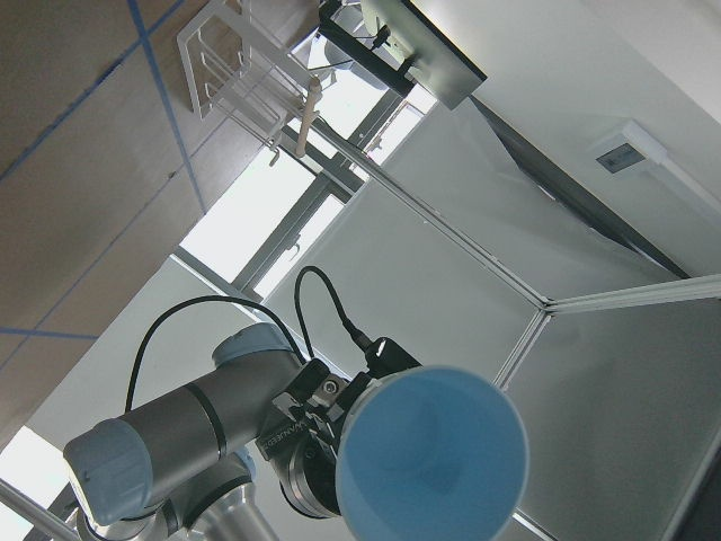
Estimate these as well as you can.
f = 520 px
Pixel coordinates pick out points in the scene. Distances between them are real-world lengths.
- measured distance the spot at pixel (8, 295) to the spot at pixel (495, 115): 111.8 inches
- the spot at pixel (8, 295) range from camera: 28.5 inches
- the spot at pixel (19, 30) depth estimate: 16.9 inches
- camera depth of the spot at pixel (495, 115): 121.0 inches
